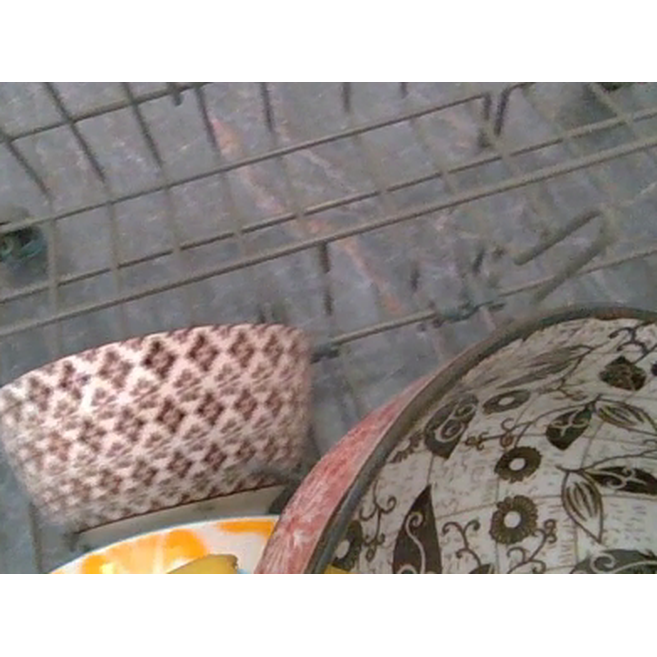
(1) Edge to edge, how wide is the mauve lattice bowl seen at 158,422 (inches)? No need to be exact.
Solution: ~2in.
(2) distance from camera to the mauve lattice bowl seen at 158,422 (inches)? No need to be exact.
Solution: ~7in.
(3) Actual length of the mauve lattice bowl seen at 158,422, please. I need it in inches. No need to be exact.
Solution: ~4in.
